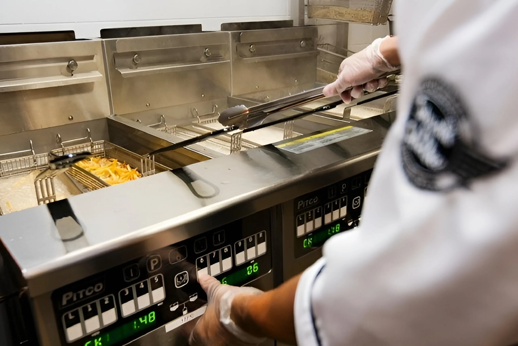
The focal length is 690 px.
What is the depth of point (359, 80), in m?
1.40
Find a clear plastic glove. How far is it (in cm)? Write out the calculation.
Pixel: (360, 73)
Edges: (327, 96), (388, 36)
Size in pixels = √((388 - 327)² + (96 - 36)²) = 86 px
Physical size ≈ 17.5 cm
Depth = focal length · physical size / size in pixels = 690 · 17.5 / 86 = 140.4 cm
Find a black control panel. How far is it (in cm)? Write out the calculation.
Pixel: (329, 212)
Edges: (294, 242), (371, 173)
Size in pixels = √((371 - 294)² + (242 - 173)²) = 103 px
Physical size ≈ 18.9 cm
Depth = focal length · physical size / size in pixels = 690 · 18.9 / 103 = 126.6 cm
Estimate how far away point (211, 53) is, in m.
1.84
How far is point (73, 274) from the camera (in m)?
0.96
